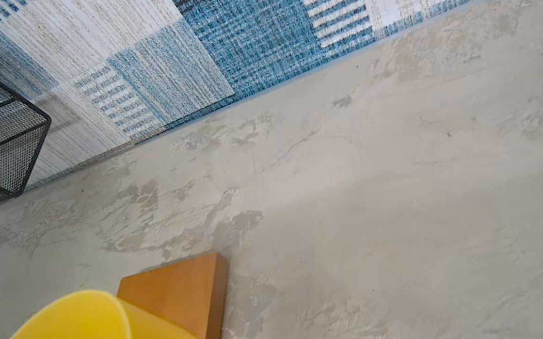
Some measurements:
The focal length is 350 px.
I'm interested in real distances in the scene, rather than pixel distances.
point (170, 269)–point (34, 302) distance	0.243m
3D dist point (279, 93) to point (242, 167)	0.109m
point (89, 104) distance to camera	0.578m
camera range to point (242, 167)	0.421m
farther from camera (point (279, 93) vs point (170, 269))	Point (279, 93)
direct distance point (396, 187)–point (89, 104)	0.477m
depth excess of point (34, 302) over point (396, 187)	0.180m
